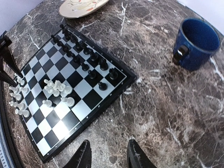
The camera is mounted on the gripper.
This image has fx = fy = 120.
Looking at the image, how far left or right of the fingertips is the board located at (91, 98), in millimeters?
My estimate is 35 mm left.
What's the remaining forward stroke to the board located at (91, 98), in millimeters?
138 mm more.
